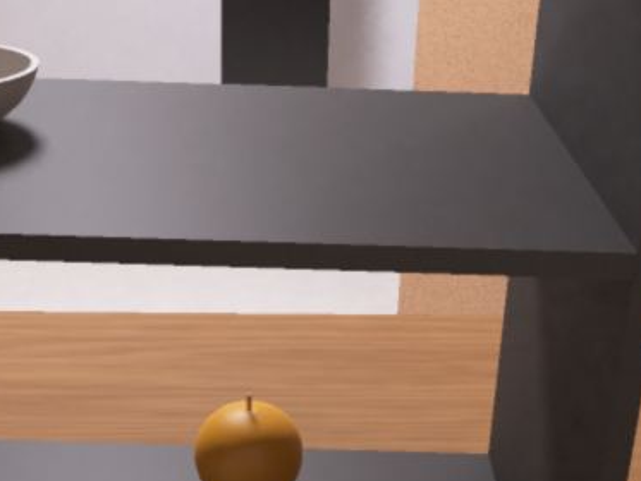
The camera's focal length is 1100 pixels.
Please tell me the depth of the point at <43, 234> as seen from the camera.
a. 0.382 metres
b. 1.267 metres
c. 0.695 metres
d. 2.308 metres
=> a.
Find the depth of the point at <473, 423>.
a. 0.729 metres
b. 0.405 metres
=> a.
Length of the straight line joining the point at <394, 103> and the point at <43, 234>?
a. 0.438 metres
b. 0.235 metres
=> b.
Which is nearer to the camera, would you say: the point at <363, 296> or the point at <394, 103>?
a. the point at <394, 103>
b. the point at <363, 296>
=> a.
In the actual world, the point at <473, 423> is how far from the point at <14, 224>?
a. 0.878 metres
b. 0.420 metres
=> b.
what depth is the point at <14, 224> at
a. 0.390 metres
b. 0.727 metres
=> a.
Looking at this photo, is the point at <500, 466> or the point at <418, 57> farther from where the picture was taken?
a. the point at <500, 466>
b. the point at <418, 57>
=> b.
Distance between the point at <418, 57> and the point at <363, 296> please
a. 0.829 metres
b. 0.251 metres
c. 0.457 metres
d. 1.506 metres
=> a.
